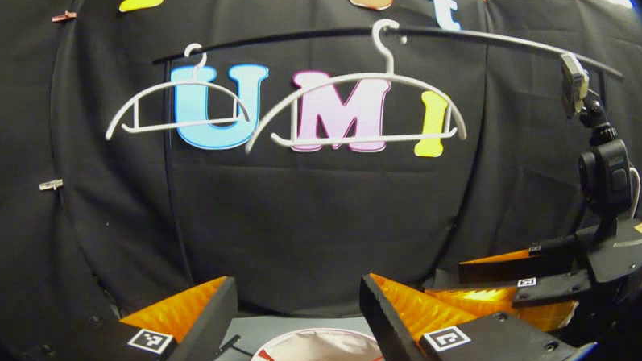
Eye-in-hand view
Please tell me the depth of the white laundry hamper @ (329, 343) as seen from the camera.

The white laundry hamper @ (329, 343) sits about 0.620 m away.

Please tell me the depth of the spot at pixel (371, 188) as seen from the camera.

The spot at pixel (371, 188) sits about 0.909 m away.

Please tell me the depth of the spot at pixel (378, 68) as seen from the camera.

The spot at pixel (378, 68) sits about 0.822 m away.

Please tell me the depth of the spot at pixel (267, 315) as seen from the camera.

The spot at pixel (267, 315) sits about 1.059 m away.

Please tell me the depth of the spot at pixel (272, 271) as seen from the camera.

The spot at pixel (272, 271) sits about 0.942 m away.

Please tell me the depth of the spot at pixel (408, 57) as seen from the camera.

The spot at pixel (408, 57) sits about 0.828 m away.

